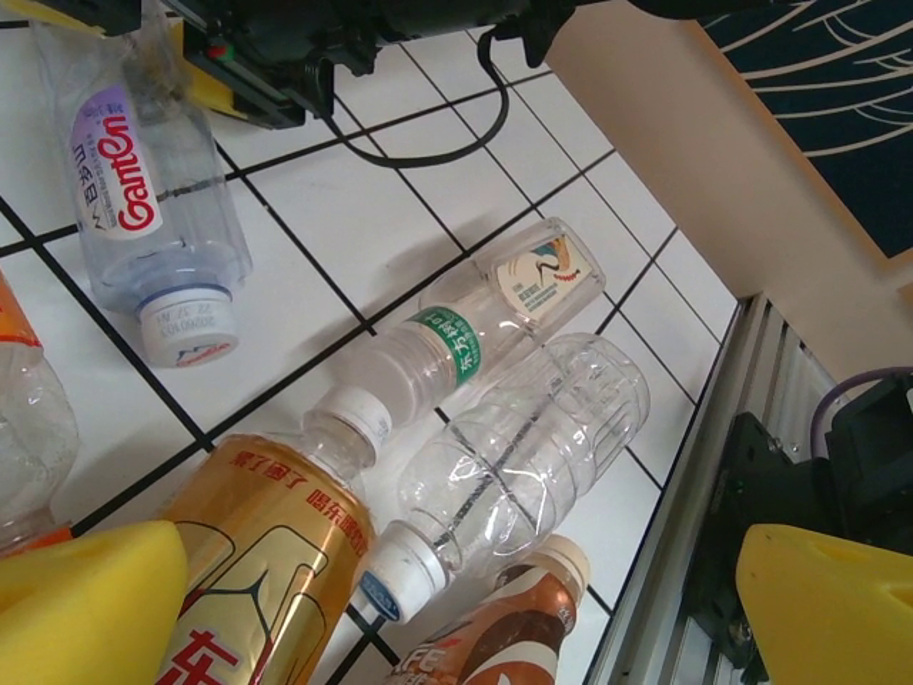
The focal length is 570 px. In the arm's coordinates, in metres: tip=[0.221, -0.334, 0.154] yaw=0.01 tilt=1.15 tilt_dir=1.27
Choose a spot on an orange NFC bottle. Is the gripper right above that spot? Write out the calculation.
Orange NFC bottle: at (505, 642)
Going straight down, the gripper lands at: (288, 613)
Offset right in the image: about 0.088 m
Offset up in the image: about 0.000 m
Image right, in the arm's axes = (cos(yaw), sin(yaw)) = (cos(0.01), sin(0.01)) = (1.000, 0.010)
Image up, in the arm's axes = (-sin(yaw), cos(yaw)) = (-0.010, 1.000)
Move = offset right * image right + offset up * image up = 0.088 * (1.000, 0.010) + 0.000 * (-0.010, 1.000) = (0.088, 0.001) m
Goal = tip + move = (0.221, -0.334) + (0.088, 0.001) = (0.309, -0.333) m
Distance to move = sqrt(0.088^2 + 0.001^2) = 0.088 m
Lined up (within 0.02 m)? 0.088 >= 0.02, so no
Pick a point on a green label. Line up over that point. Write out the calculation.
Green label: at (442, 320)
Going straight down, the gripper lands at: (288, 613)
Offset right in the image: about 0.055 m
Offset up in the image: about 0.126 m
Image right, in the arm's axes = (cos(yaw), sin(yaw)) = (cos(0.01), sin(0.01)) = (1.000, 0.010)
Image up, in the arm's axes = (-sin(yaw), cos(yaw)) = (-0.010, 1.000)
Move = offset right * image right + offset up * image up = 0.055 * (1.000, 0.010) + 0.126 * (-0.010, 1.000) = (0.054, 0.127) m
Goal = tip + move = (0.221, -0.334) + (0.054, 0.127) = (0.275, -0.207) m
Distance to move = sqrt(0.054^2 + 0.127^2) = 0.138 m
Lined up before moving (within 0.02 m)? 0.138 >= 0.02, so no
